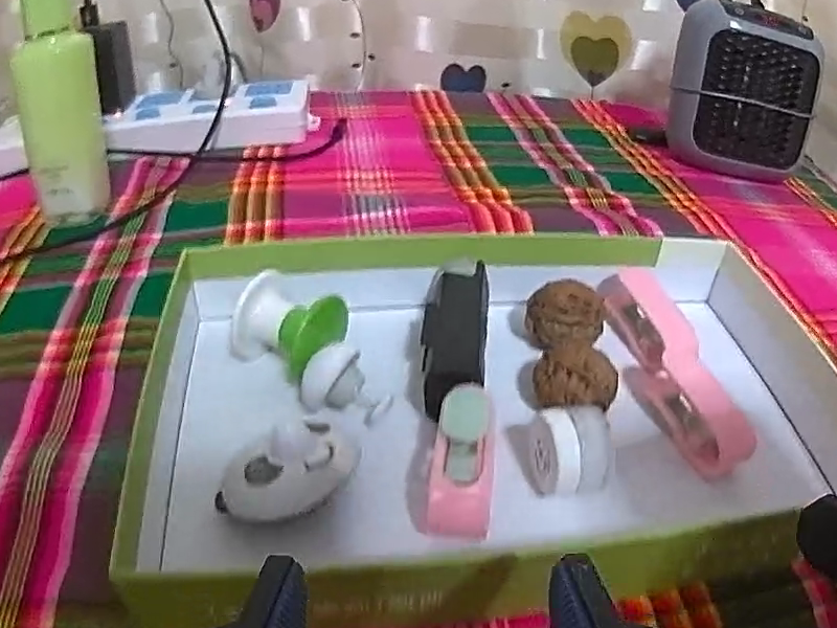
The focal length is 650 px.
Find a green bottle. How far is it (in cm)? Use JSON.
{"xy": [51, 70], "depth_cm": 25.7}
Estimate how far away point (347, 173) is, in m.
0.369
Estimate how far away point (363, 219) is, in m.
0.325
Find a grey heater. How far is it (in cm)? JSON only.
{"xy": [749, 66], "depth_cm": 36.5}
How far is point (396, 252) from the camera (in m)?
0.249
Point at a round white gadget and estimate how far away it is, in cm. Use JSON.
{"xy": [569, 444], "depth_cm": 18.7}
